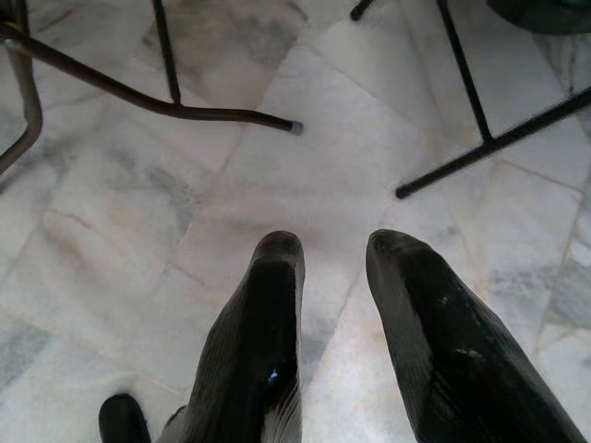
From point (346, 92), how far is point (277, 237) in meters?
0.74

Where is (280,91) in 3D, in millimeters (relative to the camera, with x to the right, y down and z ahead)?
(-25, -257, 784)

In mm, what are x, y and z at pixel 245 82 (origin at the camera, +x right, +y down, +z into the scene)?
(-101, -281, 796)

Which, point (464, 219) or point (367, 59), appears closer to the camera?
point (464, 219)

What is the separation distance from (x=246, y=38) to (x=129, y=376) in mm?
725

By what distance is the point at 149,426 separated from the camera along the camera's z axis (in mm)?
619

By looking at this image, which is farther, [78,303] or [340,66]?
[340,66]

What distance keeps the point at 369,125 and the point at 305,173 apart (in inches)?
6.74

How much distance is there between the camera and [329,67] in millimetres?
803

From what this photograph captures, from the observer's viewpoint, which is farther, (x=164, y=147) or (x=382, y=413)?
(x=164, y=147)

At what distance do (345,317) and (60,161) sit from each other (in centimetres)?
64.5

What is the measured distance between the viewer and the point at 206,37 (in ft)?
2.76

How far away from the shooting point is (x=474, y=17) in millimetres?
860

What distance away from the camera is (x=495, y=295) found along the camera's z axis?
0.66m

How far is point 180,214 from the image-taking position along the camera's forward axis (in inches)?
27.97

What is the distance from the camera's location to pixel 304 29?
830 millimetres

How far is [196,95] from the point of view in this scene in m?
0.79

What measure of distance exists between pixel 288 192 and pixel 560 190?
0.52 metres

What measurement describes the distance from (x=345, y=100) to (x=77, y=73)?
49.2cm

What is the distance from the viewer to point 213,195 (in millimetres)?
717

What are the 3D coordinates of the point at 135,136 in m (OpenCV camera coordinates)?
(-0.323, -0.159, 0.764)
